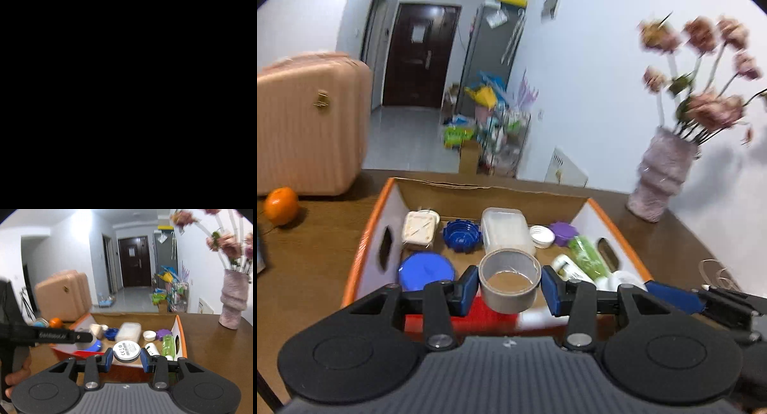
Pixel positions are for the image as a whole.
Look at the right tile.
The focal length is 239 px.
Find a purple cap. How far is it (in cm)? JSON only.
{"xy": [563, 233], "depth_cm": 39.2}
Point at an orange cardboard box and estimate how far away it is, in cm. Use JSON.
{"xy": [367, 236], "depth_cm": 21.0}
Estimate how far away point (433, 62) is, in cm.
359.5
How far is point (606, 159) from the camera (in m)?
1.056
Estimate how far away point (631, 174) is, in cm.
90.1
